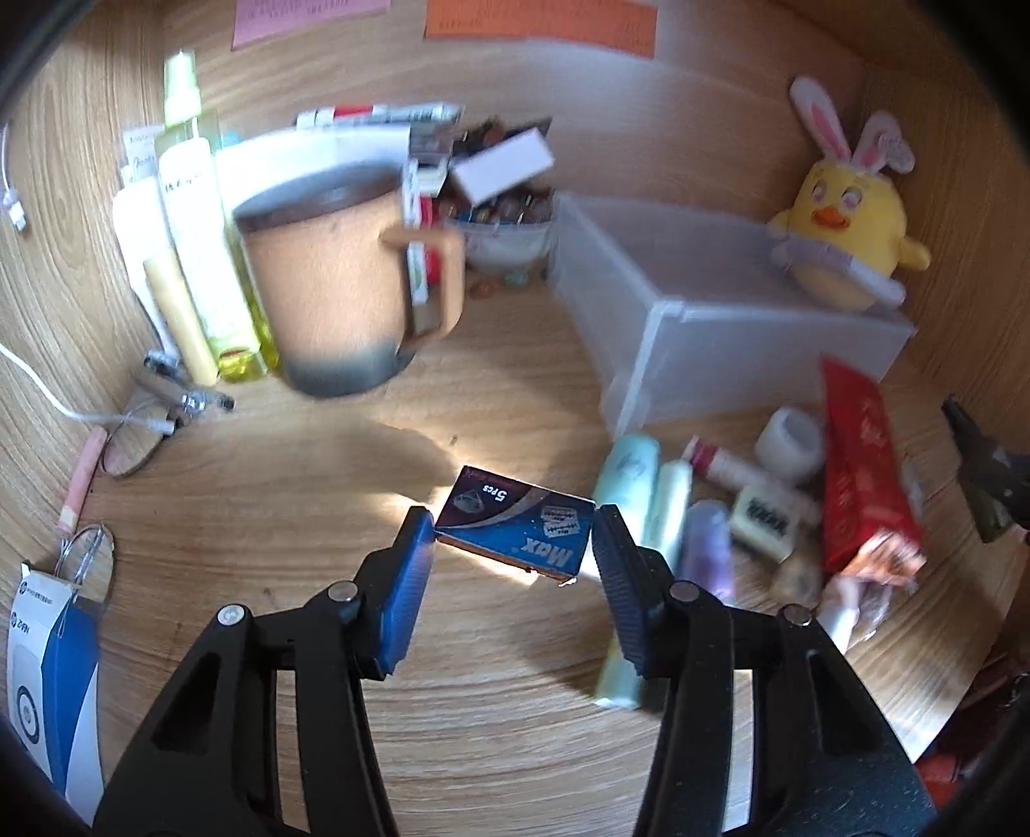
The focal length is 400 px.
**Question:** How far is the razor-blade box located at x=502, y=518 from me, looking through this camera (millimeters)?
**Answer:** 114 millimeters

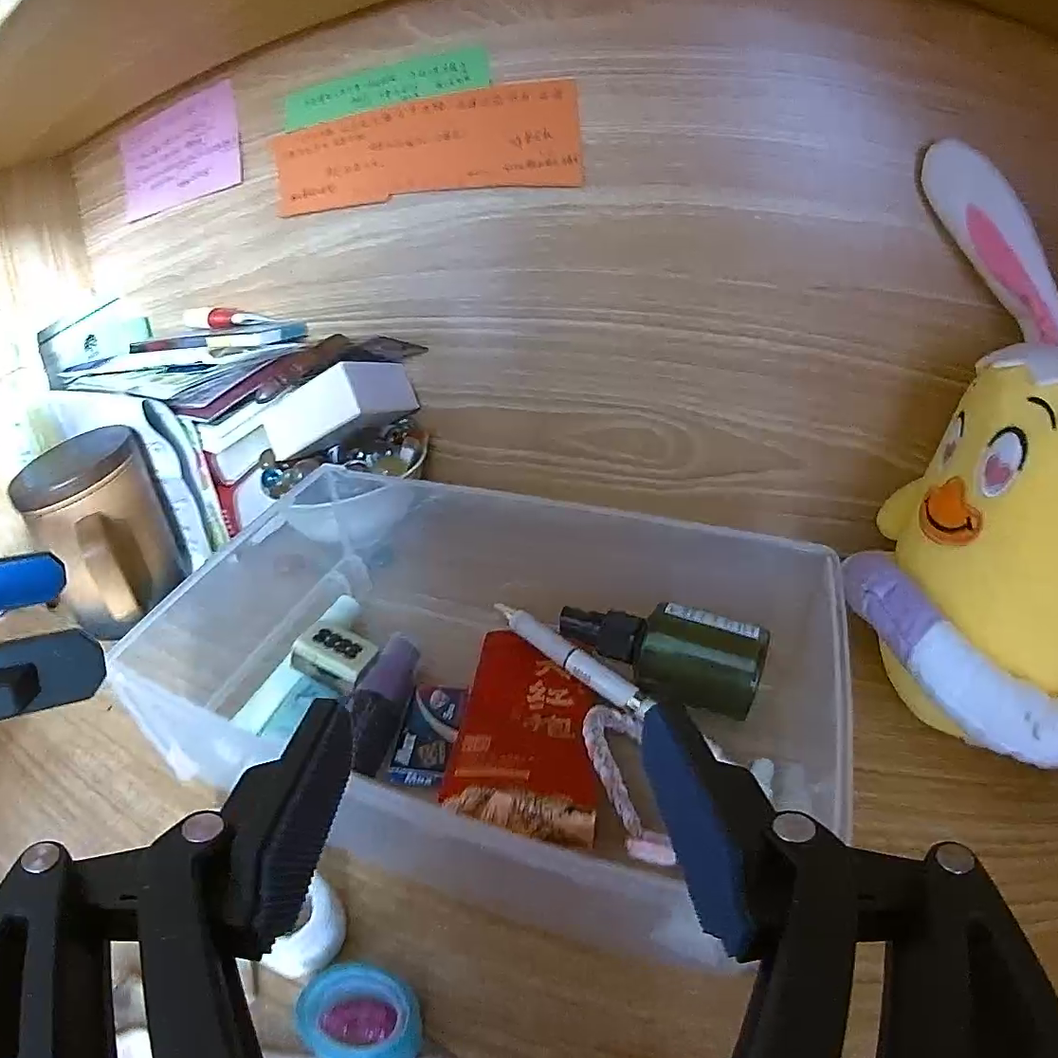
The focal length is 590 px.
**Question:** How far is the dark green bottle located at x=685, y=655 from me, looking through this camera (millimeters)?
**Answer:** 230 millimeters

